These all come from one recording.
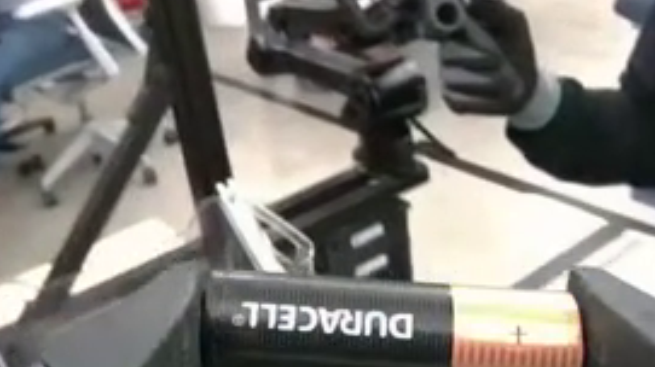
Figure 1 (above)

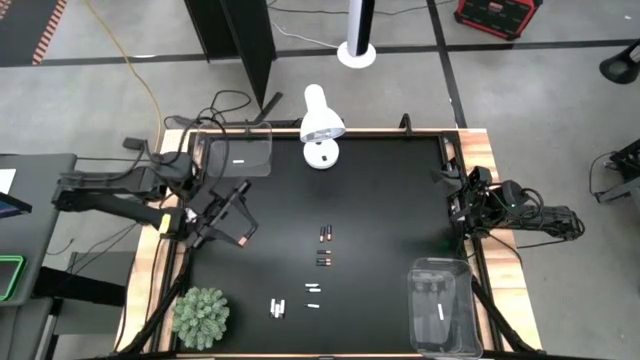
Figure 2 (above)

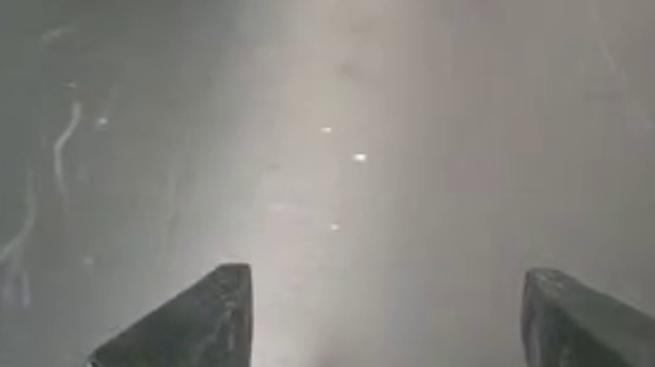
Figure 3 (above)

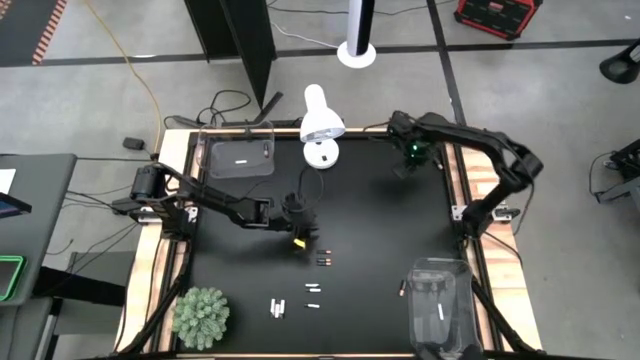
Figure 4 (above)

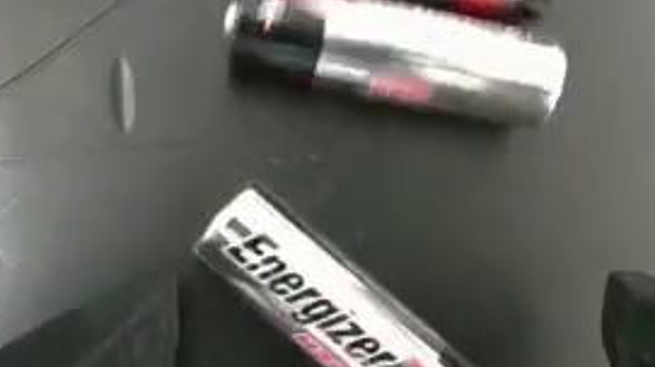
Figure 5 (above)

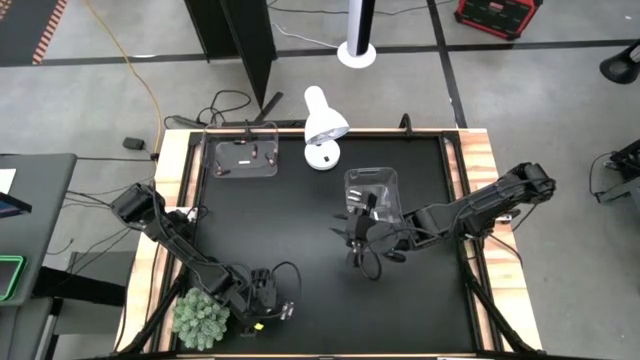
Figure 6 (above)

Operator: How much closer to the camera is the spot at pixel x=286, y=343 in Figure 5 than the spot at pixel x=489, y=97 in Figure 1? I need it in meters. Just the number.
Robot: 0.70
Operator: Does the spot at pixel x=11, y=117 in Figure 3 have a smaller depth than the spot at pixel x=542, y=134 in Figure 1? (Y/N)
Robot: Y
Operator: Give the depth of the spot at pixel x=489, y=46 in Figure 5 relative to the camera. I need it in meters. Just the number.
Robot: 0.12
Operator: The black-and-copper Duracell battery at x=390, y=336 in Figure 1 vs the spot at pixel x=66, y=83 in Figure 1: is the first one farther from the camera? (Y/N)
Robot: N
